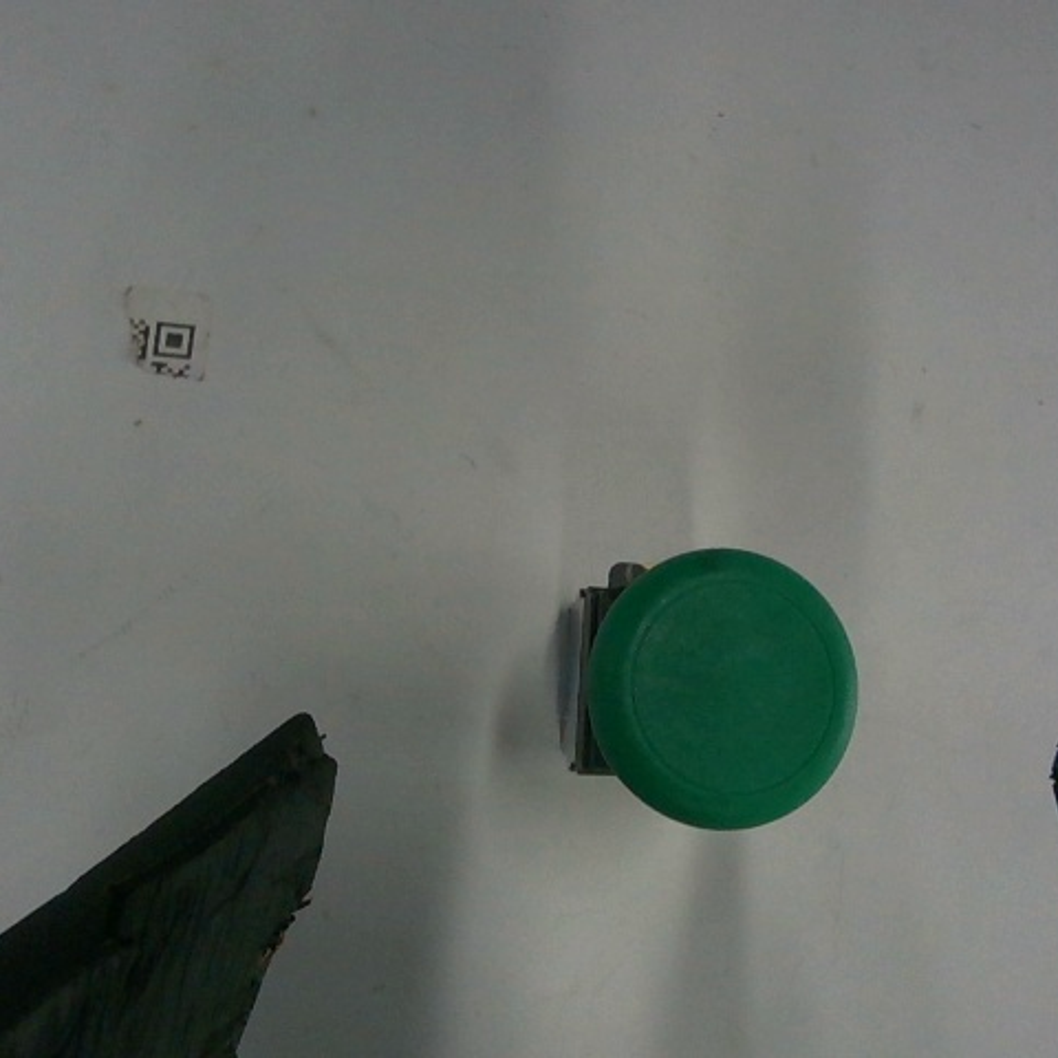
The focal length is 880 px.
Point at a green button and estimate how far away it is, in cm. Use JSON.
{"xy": [724, 691], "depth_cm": 11.6}
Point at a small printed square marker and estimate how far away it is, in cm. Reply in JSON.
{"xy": [170, 340], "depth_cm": 18.7}
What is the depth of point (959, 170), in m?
0.221
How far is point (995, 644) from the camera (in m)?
0.204
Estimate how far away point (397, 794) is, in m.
0.179
